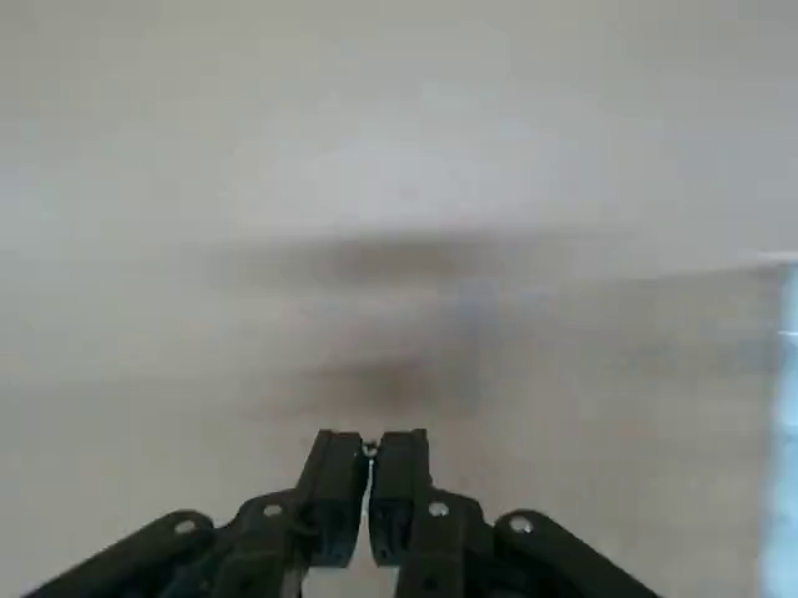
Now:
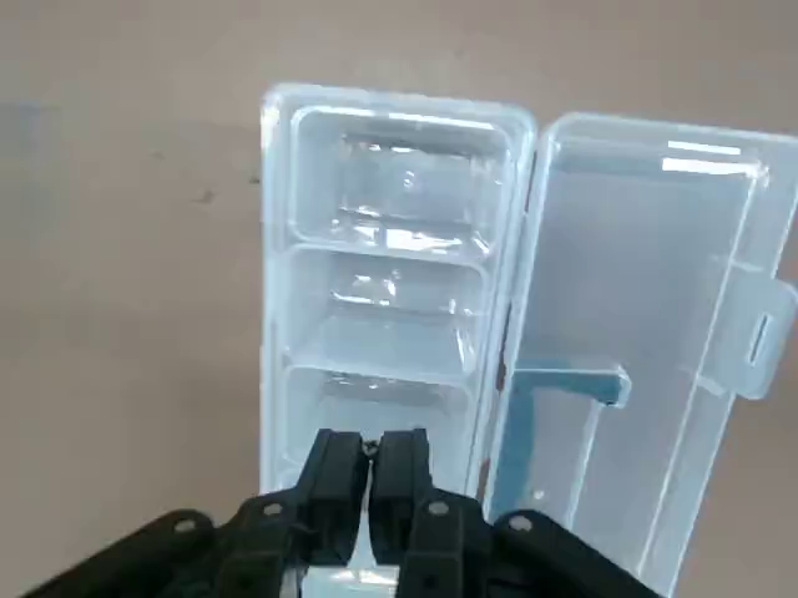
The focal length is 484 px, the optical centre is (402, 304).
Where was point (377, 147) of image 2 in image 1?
out of view
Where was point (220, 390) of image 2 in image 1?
[649, 531]
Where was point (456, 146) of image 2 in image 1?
out of view
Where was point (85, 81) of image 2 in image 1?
[529, 257]
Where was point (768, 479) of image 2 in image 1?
out of view
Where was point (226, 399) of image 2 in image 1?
[655, 539]
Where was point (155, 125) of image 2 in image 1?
[597, 287]
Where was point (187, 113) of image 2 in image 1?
[630, 272]
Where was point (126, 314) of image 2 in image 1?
[556, 473]
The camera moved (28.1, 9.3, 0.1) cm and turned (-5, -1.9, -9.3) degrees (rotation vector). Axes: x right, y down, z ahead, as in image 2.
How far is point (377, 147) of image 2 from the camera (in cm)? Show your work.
In image 1: out of view, so can't triangulate
Depth ~ 28.3 cm
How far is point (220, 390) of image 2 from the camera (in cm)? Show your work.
In image 1: (649, 531)
Lens distortion: small
Corrected for the turn = (649, 531) rotated by (5, 1.9, 9.3) degrees = (623, 521)
Shift in x = 623 - 220 = 403 px
Pixels from centre = 623 - 402 = 221 px
Depth = (focal length * move right - pixels from centre * move ahead) / shift = (484 * 28.1 - 221 * 0.1) / 403 = (13600.4 - 22.1) / 403 = 13578.3 / 403 = 33.7 cm
